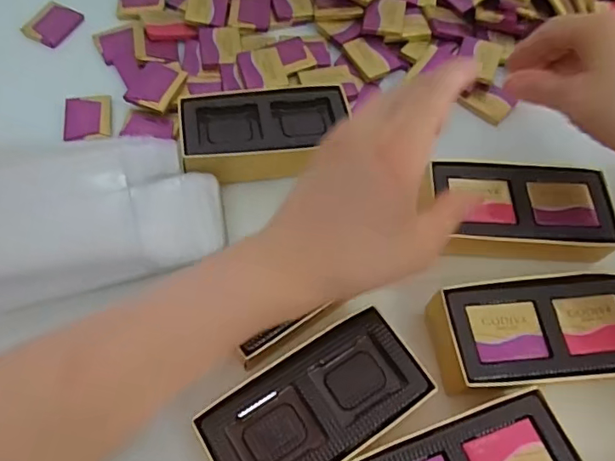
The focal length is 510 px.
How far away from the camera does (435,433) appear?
25.7 centimetres

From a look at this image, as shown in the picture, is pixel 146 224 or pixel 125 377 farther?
pixel 146 224

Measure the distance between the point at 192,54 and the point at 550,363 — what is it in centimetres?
32.2

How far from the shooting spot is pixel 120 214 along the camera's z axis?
11.61 inches

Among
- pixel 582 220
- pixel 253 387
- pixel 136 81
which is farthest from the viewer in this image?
pixel 136 81

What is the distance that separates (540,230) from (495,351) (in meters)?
0.089

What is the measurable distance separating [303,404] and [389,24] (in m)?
0.297

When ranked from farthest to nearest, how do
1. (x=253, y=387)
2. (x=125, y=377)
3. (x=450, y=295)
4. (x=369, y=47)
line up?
1. (x=369, y=47)
2. (x=450, y=295)
3. (x=253, y=387)
4. (x=125, y=377)

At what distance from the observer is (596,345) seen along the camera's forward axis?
0.938ft

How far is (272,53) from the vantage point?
382 millimetres

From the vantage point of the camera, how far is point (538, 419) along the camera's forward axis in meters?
0.265

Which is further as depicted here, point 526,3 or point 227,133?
point 526,3

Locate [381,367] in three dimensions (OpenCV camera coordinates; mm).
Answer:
(39, 74, 276)

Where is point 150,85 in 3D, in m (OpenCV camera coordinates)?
(-0.112, -0.103, 0.359)

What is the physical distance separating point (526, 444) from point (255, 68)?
29.4cm

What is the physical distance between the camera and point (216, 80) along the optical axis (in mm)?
380

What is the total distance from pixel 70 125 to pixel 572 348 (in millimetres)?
346

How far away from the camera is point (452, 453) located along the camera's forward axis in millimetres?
253

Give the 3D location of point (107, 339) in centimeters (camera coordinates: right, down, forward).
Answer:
(-8.4, 4.6, 21.0)

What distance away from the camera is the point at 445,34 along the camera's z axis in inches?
16.29

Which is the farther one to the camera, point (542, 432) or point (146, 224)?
point (146, 224)

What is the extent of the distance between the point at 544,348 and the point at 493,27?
263 millimetres

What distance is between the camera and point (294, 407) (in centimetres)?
26.0
